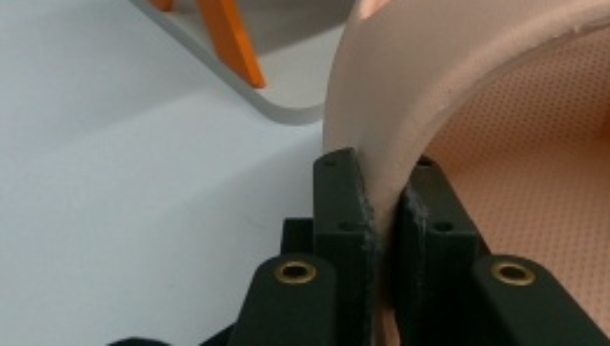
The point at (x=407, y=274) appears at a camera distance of 0.084 m.
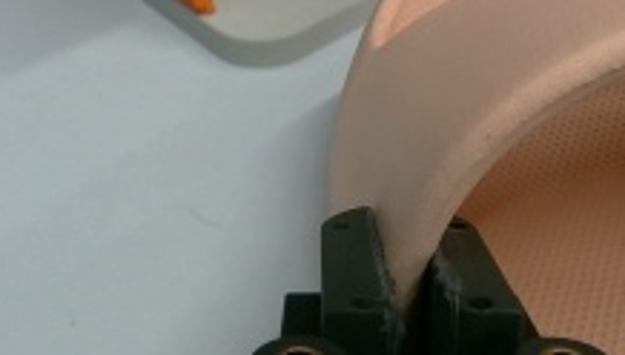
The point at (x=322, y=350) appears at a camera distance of 0.071 m.
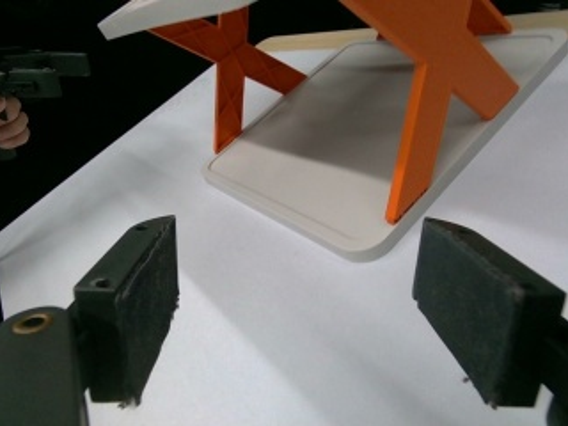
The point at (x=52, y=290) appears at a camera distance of 0.387 m.
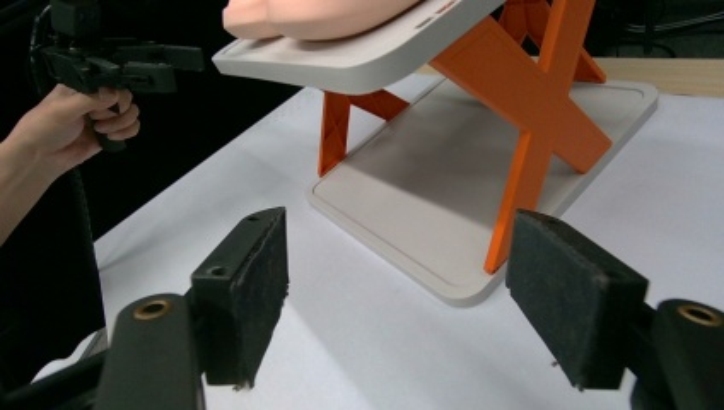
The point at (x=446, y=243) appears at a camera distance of 0.281 m.
